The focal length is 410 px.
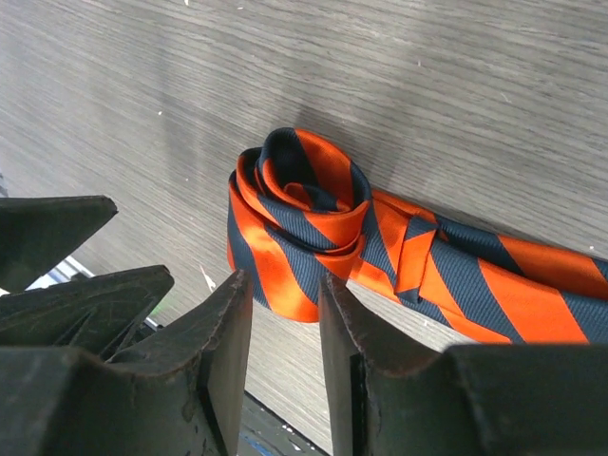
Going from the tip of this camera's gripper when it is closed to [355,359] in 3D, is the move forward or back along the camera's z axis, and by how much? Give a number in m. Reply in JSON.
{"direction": "back", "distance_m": 0.078}

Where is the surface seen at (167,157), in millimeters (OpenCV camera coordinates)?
(-92, -48, 276)

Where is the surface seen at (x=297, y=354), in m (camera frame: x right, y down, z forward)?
(-0.004, 0.090, 0.291)

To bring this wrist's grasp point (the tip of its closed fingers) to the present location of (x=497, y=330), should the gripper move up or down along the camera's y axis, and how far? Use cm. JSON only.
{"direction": "down", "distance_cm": 2.5}

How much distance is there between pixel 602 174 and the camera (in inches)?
5.74

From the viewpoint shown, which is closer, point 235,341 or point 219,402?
point 219,402

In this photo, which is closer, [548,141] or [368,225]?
[548,141]

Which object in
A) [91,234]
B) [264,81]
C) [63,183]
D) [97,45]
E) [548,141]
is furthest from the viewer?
[63,183]

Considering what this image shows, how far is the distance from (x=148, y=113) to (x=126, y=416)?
25.7cm

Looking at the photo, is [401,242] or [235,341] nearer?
[235,341]

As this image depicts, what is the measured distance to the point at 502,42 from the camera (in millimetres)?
145

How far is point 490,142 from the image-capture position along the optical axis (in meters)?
0.162

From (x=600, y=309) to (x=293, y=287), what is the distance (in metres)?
0.120

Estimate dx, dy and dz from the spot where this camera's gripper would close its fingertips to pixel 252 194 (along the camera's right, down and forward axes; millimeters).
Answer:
(-15, -35, 31)

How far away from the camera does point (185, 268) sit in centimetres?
32.4

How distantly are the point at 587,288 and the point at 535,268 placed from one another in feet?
0.063

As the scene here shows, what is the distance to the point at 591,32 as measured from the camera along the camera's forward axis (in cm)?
13.1

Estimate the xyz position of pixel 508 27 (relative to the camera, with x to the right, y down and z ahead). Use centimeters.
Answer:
(7.0, -6.9, 14.3)

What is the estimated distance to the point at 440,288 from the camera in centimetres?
18.6

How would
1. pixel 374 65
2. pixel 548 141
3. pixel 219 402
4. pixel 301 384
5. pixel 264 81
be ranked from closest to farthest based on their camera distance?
pixel 219 402 → pixel 548 141 → pixel 374 65 → pixel 264 81 → pixel 301 384

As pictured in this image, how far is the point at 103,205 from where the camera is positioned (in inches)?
9.42

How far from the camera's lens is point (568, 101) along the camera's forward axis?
0.467 feet

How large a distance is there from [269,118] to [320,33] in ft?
0.168

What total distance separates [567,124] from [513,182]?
27mm

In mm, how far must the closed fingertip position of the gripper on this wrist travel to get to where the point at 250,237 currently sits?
48

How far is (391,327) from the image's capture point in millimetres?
94

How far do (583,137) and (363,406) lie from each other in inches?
5.29
